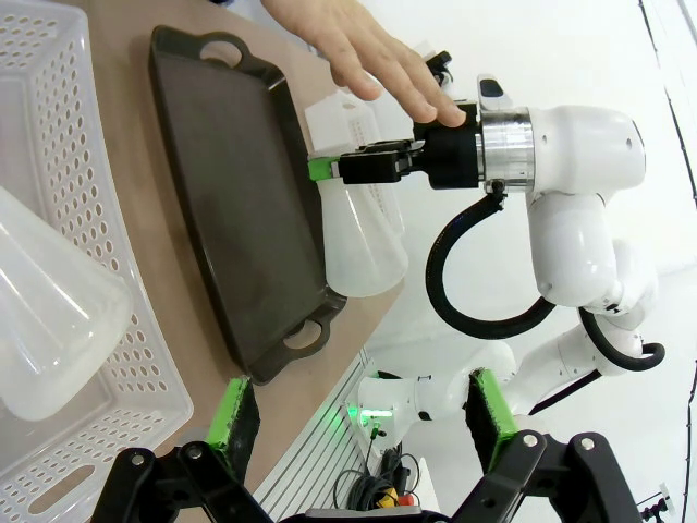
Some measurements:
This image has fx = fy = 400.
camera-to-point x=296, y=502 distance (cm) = 66
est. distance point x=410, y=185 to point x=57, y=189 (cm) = 156
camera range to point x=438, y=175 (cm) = 37
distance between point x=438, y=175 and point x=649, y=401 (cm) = 189
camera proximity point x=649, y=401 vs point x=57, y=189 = point x=57, y=189
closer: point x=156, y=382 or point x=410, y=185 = point x=156, y=382
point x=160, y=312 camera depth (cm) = 31
